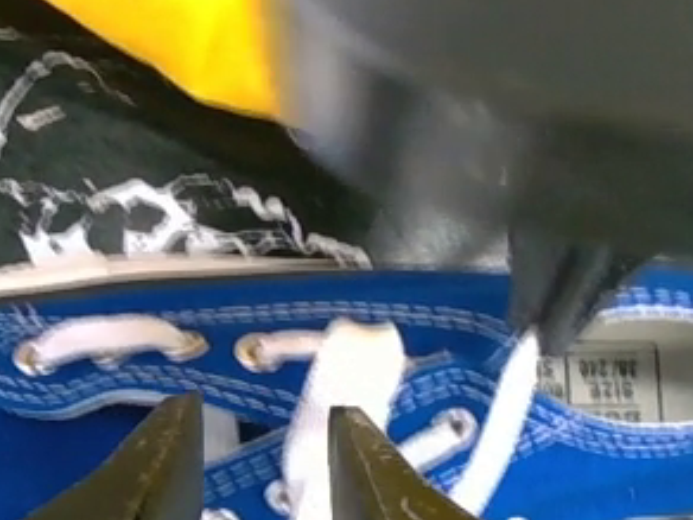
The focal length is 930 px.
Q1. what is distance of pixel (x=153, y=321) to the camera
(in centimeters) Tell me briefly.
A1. Seen from the camera, pixel (x=153, y=321) lies at a depth of 18.9 centimeters.

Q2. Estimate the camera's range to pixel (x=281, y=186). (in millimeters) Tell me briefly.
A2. Looking through the camera, pixel (x=281, y=186) is about 250 millimeters away.

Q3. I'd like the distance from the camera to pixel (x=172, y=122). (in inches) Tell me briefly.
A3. The camera sees pixel (x=172, y=122) at a depth of 9.7 inches.

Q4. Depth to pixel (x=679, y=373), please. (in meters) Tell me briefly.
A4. Relative to the camera, pixel (x=679, y=373) sits at a depth of 0.242 meters.

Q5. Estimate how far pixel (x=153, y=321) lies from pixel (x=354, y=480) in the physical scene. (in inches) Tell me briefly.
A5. A string stretched from pixel (x=354, y=480) to pixel (x=153, y=321) would measure 3.5 inches.

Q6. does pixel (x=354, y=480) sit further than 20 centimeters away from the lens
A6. No

